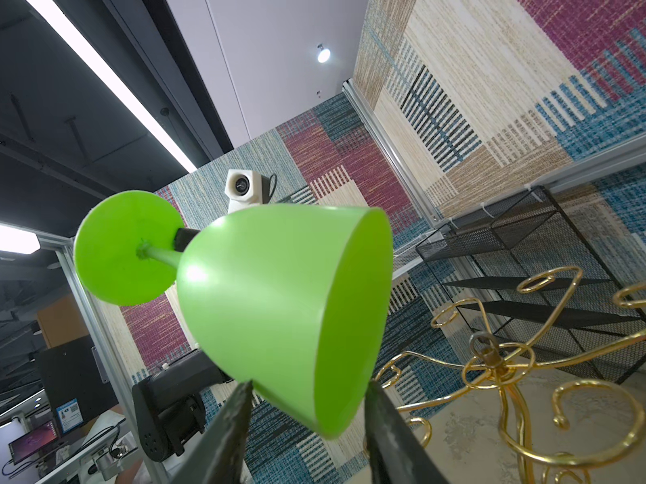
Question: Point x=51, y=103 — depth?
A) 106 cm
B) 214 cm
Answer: B)

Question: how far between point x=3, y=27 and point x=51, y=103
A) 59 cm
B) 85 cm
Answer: A)

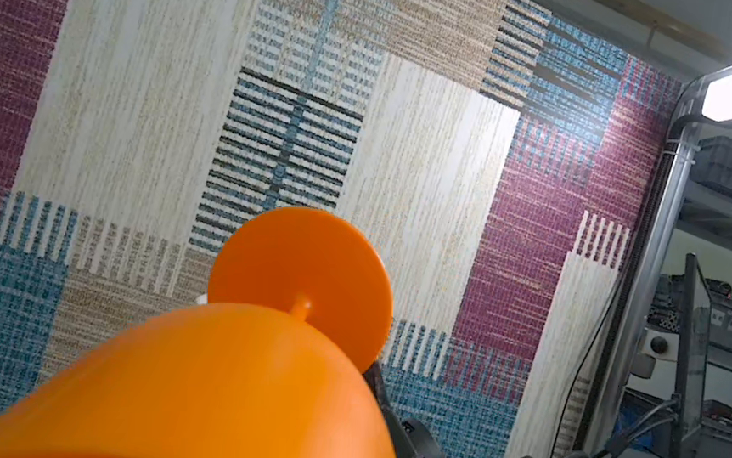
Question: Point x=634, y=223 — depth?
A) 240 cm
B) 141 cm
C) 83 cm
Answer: C)

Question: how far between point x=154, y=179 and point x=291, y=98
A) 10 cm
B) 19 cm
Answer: B)

